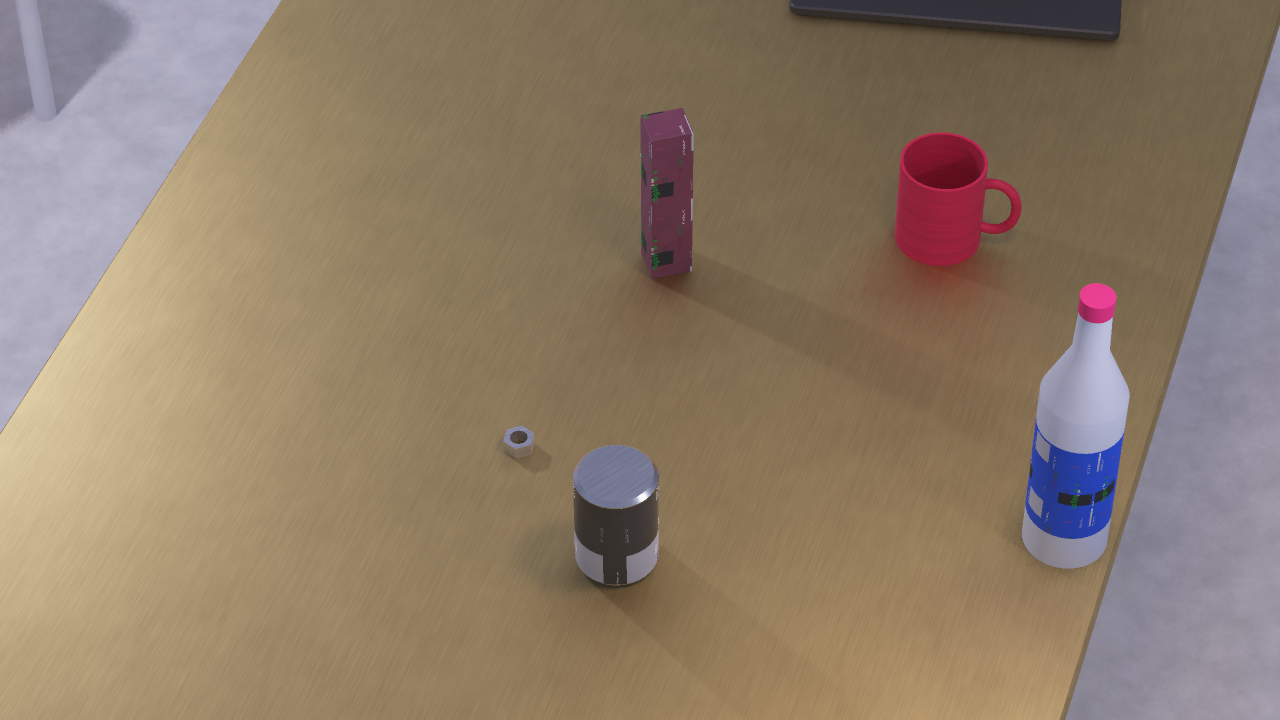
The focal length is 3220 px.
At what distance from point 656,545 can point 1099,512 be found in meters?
0.387

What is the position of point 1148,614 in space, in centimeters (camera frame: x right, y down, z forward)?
(59.0, 29.5, 373.2)

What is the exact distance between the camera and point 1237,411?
3.957 m

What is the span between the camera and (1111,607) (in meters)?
3.739

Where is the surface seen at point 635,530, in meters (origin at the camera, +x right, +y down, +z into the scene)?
(-0.004, 0.147, 2.780)

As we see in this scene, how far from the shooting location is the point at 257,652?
109.46 inches

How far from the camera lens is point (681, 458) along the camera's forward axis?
9.637 feet

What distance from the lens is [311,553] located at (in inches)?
112.55

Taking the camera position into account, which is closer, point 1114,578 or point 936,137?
point 936,137

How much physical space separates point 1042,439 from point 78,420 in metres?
0.890

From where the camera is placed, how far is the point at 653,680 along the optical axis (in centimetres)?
275.8

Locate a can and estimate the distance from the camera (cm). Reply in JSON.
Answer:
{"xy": [616, 514], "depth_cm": 275.9}

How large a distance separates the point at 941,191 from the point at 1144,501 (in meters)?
0.932

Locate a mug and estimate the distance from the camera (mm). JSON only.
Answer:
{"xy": [946, 199], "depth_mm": 3049}

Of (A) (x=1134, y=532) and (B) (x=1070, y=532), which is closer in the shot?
(B) (x=1070, y=532)

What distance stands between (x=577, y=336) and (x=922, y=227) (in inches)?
13.69

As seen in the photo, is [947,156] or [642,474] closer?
[642,474]

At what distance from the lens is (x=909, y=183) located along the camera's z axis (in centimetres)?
305.8

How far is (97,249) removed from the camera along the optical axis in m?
4.163
